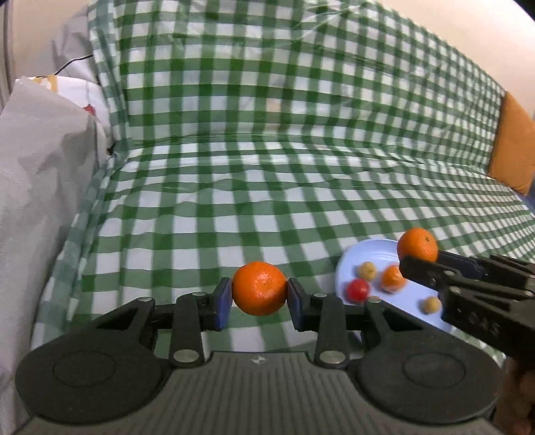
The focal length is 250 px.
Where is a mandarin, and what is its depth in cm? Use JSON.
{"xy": [259, 284], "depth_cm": 13.5}
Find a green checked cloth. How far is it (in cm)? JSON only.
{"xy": [267, 200], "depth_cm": 41.4}
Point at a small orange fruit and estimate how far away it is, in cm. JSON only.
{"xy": [394, 278], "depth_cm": 29.2}
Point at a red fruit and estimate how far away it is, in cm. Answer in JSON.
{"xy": [357, 290], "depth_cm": 28.7}
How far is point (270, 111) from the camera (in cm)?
52.5
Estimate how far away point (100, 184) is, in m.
0.37
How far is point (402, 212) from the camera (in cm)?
44.8
